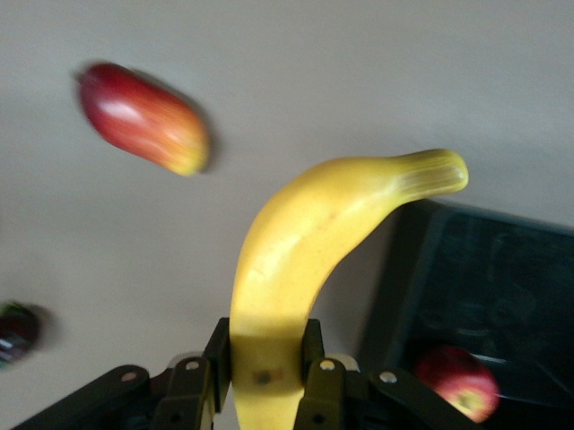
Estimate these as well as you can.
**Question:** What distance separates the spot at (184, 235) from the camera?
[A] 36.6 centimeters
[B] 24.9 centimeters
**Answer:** [A]

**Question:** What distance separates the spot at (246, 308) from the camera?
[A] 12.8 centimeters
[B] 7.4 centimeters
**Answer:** [A]

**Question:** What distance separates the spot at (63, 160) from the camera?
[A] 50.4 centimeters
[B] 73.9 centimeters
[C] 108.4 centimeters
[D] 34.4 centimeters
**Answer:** [D]

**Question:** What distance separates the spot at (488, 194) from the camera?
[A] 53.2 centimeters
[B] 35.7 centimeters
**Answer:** [B]

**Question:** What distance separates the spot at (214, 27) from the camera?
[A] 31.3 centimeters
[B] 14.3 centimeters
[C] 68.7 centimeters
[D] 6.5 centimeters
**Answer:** [A]

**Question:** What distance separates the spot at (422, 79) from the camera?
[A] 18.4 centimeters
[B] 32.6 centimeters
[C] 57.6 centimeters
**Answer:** [B]

